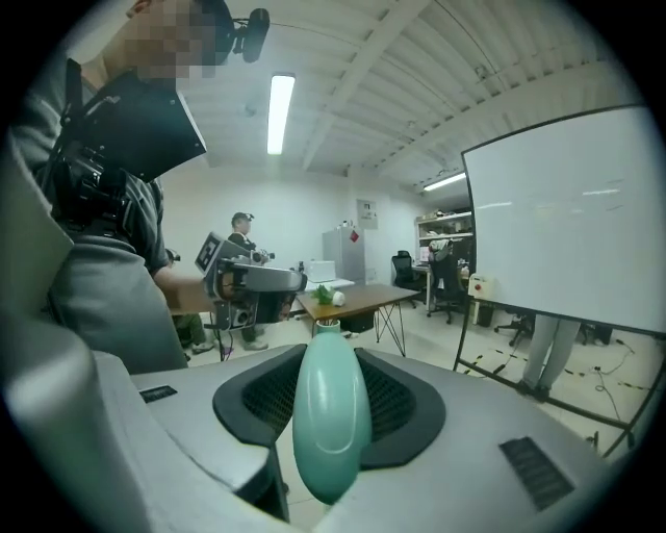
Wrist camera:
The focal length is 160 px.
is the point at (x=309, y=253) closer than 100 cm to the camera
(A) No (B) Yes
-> A
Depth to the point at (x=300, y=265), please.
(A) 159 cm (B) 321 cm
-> B
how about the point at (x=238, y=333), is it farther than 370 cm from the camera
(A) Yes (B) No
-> B
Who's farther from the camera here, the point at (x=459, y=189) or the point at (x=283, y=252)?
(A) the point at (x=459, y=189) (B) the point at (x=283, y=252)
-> A
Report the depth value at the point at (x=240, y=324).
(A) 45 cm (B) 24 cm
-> B
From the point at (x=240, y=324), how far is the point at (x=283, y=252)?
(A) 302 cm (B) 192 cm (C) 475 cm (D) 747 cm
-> A
